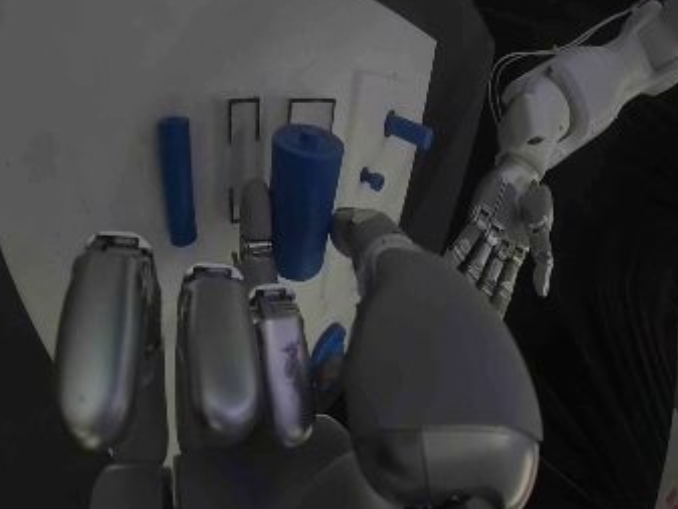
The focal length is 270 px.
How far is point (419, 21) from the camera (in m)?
0.229
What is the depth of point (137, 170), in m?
0.107
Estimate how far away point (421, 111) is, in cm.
29.5
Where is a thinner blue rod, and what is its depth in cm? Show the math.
Location: (178, 178)
Endpoints: (172, 117), (181, 245)
Apparent size = √((181 - 172)² + (245 - 117)²) = 128 px
Real size ≈ 5.2 cm
Distance from the camera = focal length · real size / apparent size = 270 · 5.2 / 128 = 11.0 cm
